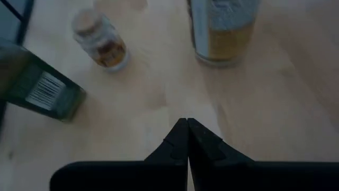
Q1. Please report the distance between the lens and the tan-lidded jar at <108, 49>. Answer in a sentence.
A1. The tan-lidded jar at <108, 49> sits 183mm from the camera.

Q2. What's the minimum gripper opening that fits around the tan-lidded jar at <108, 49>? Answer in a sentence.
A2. The true width of the tan-lidded jar at <108, 49> is 39mm.

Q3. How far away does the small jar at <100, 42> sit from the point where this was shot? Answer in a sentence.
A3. The small jar at <100, 42> sits 172mm from the camera.

